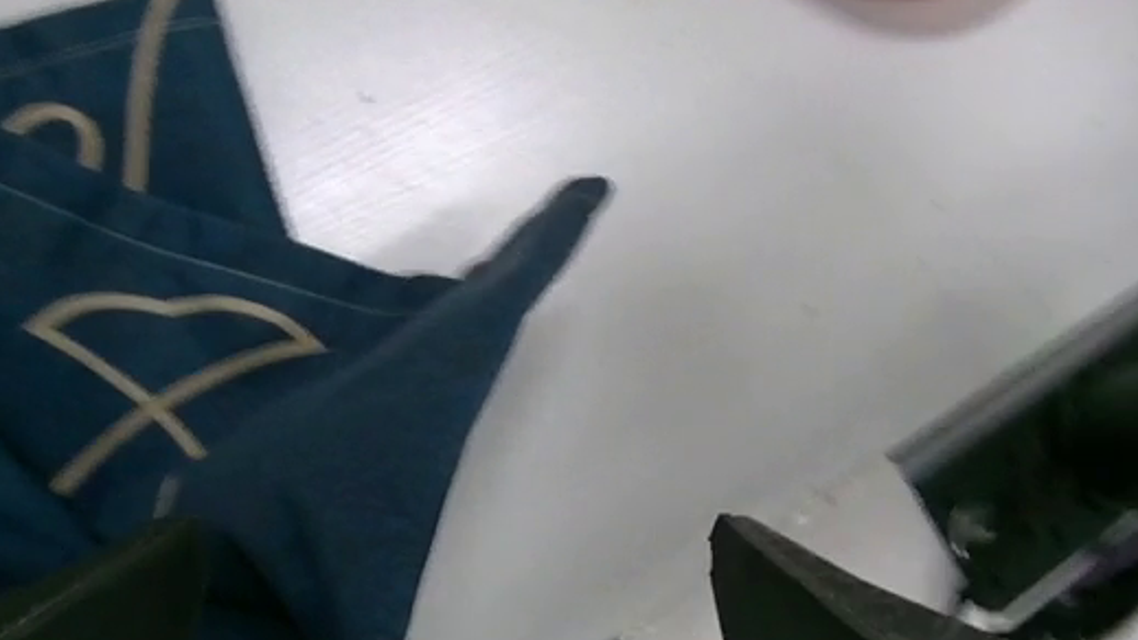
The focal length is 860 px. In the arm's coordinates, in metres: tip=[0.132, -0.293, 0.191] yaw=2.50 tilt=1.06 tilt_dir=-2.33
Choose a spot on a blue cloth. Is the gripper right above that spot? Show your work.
Blue cloth: pixel (40, 356)
Spot straight below the gripper: (375, 554)
Gap right in the image ≈ -0.120 m
Gap up in the image ≈ 0.069 m
Image right, in the arm's axes = (cos(yaw), sin(yaw)) = (cos(2.50), sin(2.50)) = (-0.801, 0.598)
Image up, in the arm's axes = (-sin(yaw), cos(yaw)) = (-0.598, -0.801)
Move = gap right × image right + gap up × image up = -0.120 × (-0.801, 0.598) + 0.069 × (-0.598, -0.801) = (0.055, -0.127) m
Target = tip + move = (0.132, -0.293) + (0.055, -0.127) = (0.187, -0.420) m
Distance to move = √(0.055² + (-0.127)²) = 0.138 m
Lined up (within 0.02 m)? 0.138 ≥ 0.02, so no
